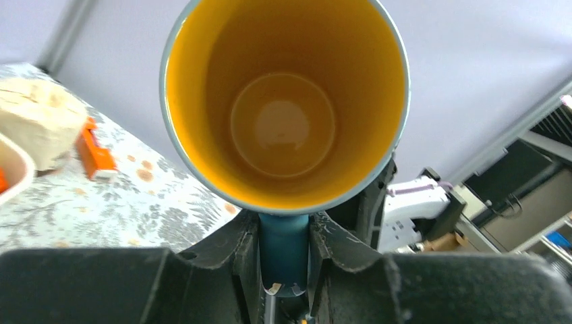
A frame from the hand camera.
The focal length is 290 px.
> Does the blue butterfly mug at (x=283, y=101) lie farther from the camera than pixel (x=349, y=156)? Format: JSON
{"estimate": true}
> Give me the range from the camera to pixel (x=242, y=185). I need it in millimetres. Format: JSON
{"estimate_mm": 111}
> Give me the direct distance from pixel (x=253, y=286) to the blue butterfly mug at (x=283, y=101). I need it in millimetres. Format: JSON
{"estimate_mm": 92}
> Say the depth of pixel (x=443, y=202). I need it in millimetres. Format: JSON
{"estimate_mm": 501}
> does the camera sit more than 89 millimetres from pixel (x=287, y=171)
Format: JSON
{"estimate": true}
